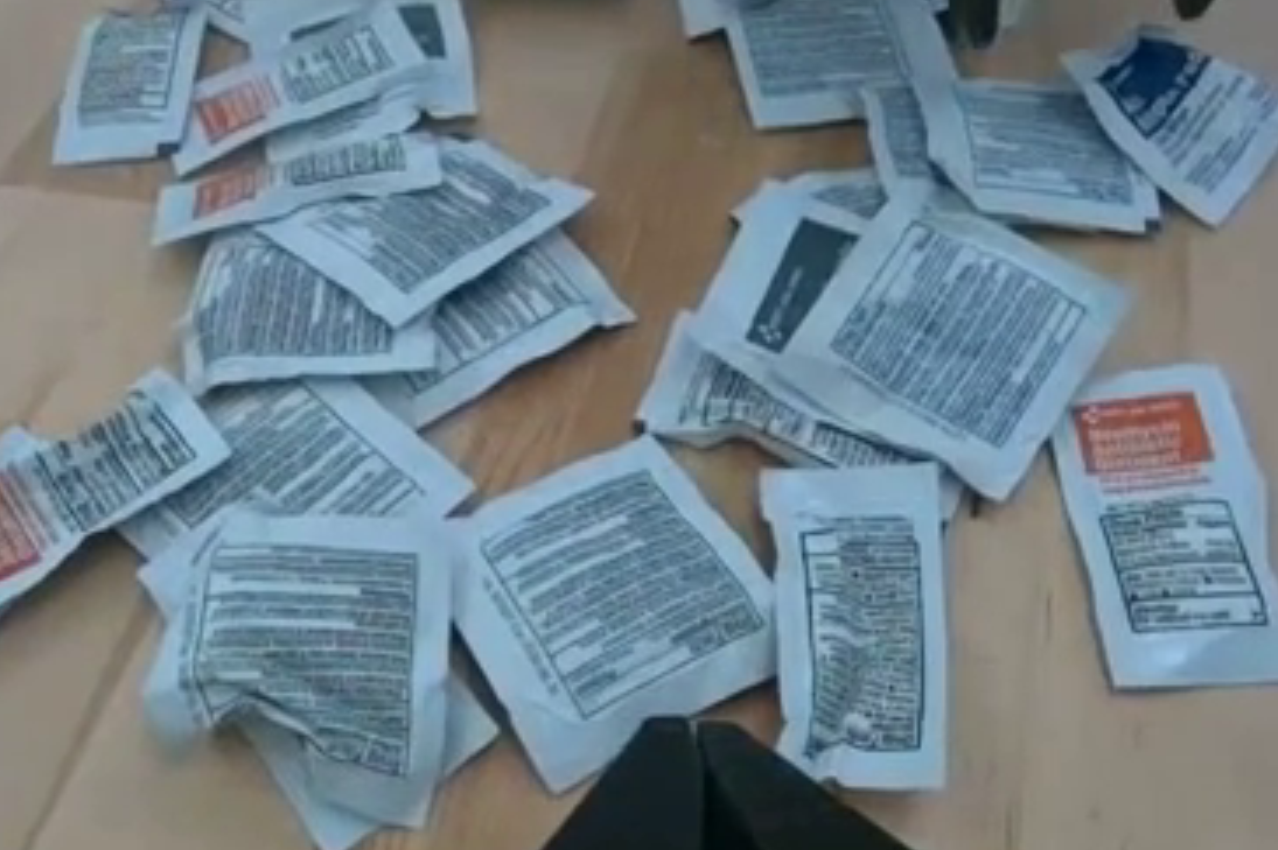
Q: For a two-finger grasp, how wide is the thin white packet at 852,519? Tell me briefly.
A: Probably around 28 mm.
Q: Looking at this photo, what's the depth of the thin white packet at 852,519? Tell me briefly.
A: Close to 198 mm.
